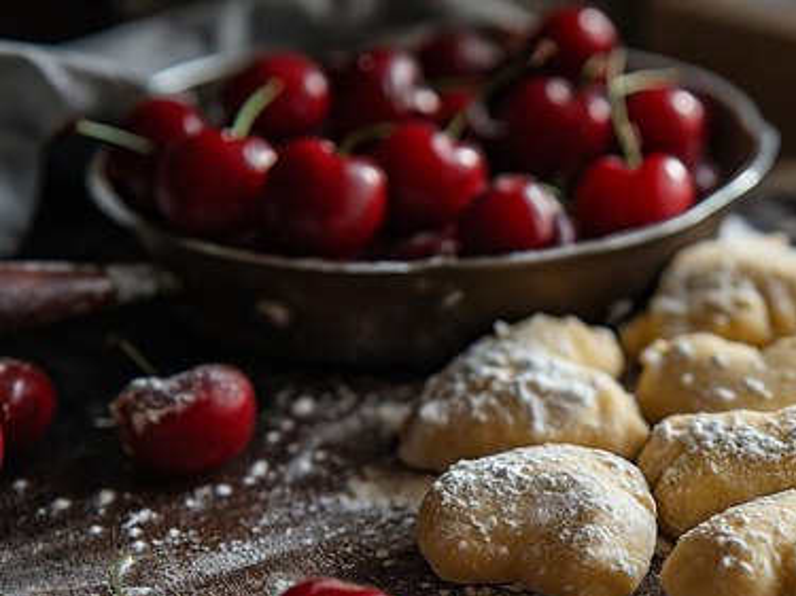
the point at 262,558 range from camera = 16.7 inches
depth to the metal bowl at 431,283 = 18.3 inches
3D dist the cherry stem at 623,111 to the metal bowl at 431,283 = 2.7 inches
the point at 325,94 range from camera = 20.3 inches
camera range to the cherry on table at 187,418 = 17.4 inches
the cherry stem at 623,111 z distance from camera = 20.1 inches
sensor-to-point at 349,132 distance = 20.1 inches
